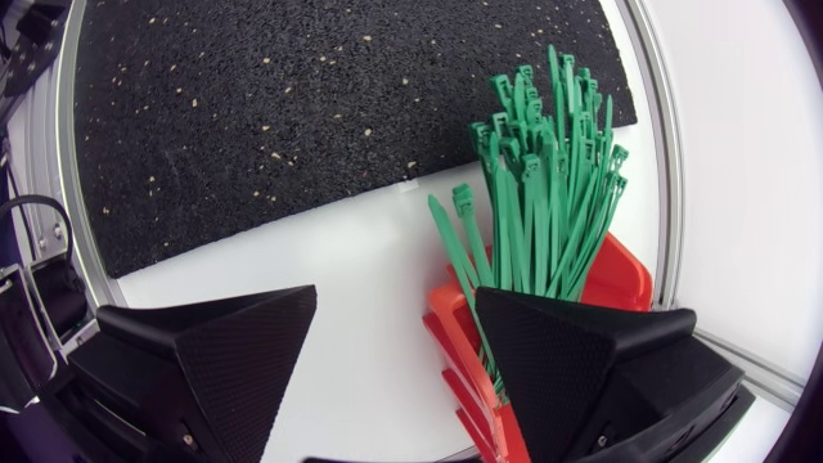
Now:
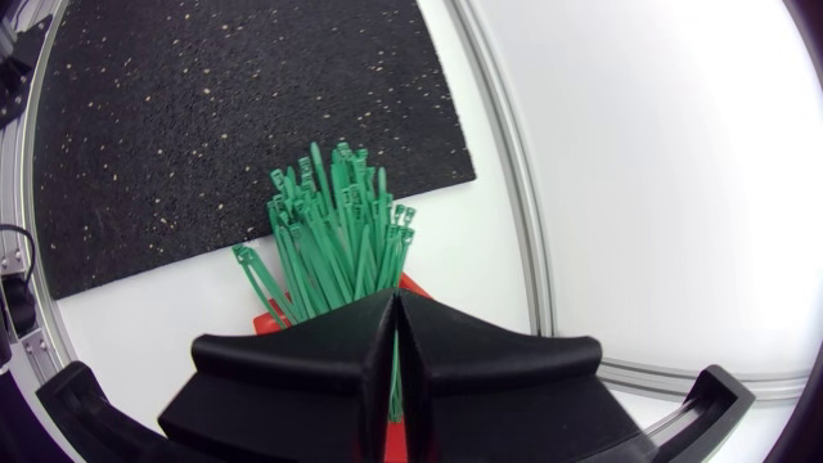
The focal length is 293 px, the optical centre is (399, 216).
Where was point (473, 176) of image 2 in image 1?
[635, 120]
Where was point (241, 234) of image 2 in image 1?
[398, 171]
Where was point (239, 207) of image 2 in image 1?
[396, 134]
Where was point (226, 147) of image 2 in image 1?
[372, 52]
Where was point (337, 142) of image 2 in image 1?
[514, 58]
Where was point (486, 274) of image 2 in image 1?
[635, 231]
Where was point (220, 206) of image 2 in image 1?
[367, 132]
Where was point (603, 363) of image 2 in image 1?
[711, 342]
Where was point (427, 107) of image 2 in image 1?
[592, 35]
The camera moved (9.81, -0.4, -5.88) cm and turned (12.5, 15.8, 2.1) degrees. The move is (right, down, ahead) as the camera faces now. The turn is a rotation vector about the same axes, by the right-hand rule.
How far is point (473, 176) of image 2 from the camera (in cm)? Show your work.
Match in image 1: (635, 120)
Lens distortion: too large to triangulate
Estimated depth ≈ 40.7 cm
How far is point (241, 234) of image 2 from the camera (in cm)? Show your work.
Match in image 1: (398, 171)
Lens distortion: too large to triangulate
Estimated depth ≈ 25.6 cm
